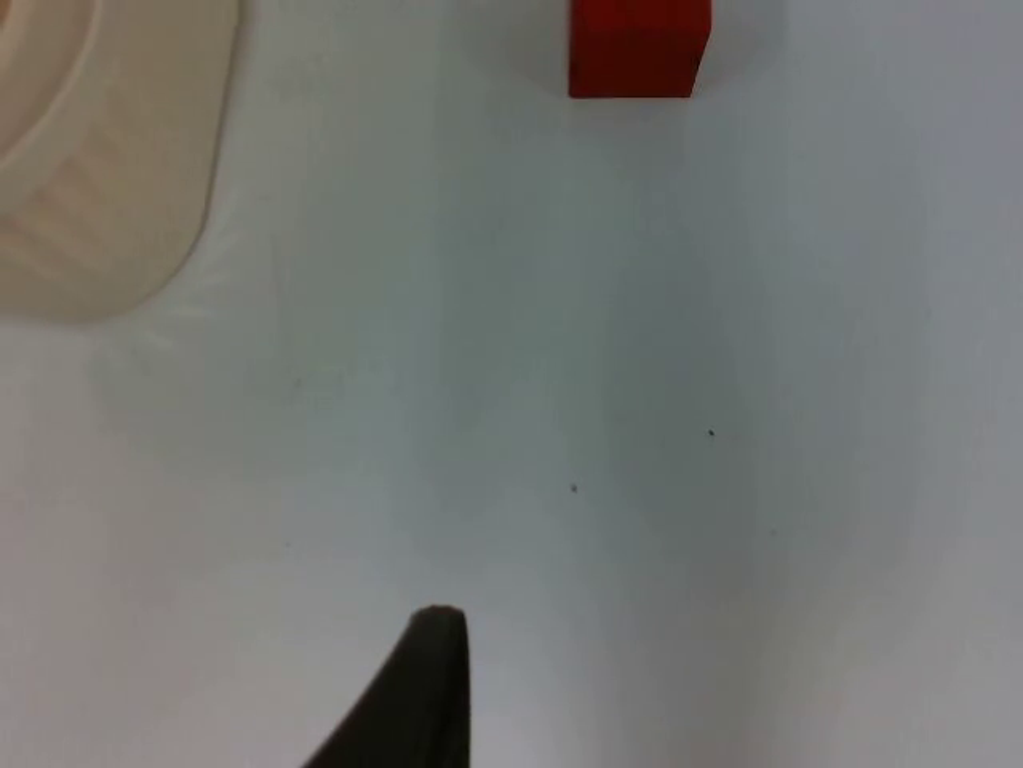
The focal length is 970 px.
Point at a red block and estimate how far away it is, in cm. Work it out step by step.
Position in the image: (636, 48)
Edge pixels: (571, 49), (704, 49)
Apparent size = 704 - 571 = 133 px
True size: about 4.8 cm
Distance = focal length * true size / apparent size = 970 * 4.8 / 133 = 35.0 cm
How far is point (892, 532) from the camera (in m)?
0.36
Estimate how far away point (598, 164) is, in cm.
39.7
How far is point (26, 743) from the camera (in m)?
0.36
